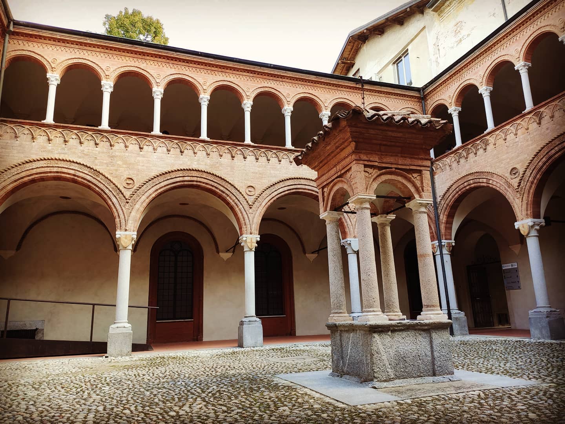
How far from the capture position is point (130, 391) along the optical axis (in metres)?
5.91

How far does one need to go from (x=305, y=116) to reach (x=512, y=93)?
7776 millimetres

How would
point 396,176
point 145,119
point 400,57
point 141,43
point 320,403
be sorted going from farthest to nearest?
point 400,57, point 145,119, point 141,43, point 396,176, point 320,403

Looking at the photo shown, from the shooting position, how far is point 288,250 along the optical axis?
17.8m

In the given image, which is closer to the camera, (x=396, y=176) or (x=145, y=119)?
(x=396, y=176)

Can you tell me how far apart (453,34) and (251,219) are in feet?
36.0

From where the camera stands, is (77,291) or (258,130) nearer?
(77,291)

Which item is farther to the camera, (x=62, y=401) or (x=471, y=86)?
(x=471, y=86)

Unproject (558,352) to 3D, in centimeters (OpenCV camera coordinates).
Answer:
(553, 282, 860)

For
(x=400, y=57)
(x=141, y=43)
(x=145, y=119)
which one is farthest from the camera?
(x=400, y=57)

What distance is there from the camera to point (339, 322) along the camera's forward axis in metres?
6.46

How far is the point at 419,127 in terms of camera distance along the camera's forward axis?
633 cm

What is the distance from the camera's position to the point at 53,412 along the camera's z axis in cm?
474

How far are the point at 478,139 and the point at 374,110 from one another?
13.8 feet

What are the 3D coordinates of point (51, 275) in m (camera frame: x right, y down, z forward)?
(-7.83, 2.13, 14.55)

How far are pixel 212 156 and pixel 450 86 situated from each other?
29.0 feet

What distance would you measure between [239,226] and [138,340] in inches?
224

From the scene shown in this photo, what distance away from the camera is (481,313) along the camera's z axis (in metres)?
18.7

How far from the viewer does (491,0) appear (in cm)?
1521

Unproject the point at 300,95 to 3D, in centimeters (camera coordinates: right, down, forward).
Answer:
(63, -401, 1483)

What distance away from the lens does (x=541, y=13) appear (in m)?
12.0

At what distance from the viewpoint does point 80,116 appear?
15.4m

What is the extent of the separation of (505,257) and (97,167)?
14750 millimetres
